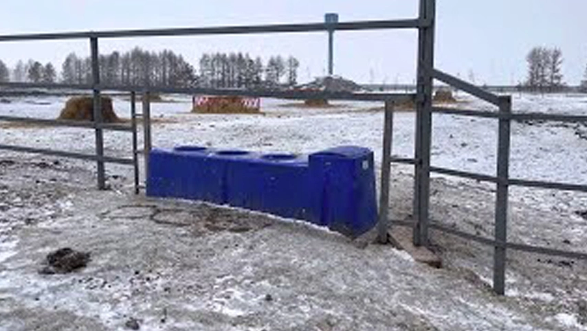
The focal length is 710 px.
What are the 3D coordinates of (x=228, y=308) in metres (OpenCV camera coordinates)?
(-0.40, 0.89, 4.40)

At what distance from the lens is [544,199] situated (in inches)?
406

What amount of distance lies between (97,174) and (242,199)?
231cm

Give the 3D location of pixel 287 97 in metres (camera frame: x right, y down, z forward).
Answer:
(-0.05, -0.62, 6.43)

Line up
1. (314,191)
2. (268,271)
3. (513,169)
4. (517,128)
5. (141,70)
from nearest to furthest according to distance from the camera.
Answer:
(268,271) < (314,191) < (141,70) < (513,169) < (517,128)

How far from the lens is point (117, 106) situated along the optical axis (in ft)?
132

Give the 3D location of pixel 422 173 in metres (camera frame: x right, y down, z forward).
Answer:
(1.08, 0.07, 5.93)

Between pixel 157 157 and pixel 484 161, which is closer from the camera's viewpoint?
pixel 157 157

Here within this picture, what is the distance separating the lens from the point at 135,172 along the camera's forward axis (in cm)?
753

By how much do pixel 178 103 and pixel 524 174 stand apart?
43421 millimetres

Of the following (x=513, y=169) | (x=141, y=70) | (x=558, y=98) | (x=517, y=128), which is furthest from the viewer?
(x=558, y=98)

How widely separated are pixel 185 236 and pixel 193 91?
172 cm

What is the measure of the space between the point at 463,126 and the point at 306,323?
721 inches

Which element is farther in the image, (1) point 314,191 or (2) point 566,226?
(2) point 566,226

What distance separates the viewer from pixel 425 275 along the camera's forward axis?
5.36 meters

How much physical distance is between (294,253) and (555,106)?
4633 cm

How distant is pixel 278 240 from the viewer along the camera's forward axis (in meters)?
5.71

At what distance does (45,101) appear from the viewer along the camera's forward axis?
5294 centimetres

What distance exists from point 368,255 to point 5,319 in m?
2.71

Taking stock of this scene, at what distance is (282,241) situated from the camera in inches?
224

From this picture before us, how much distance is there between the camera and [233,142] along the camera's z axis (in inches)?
617

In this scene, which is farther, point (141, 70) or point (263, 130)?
point (263, 130)

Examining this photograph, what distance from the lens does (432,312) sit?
472 cm
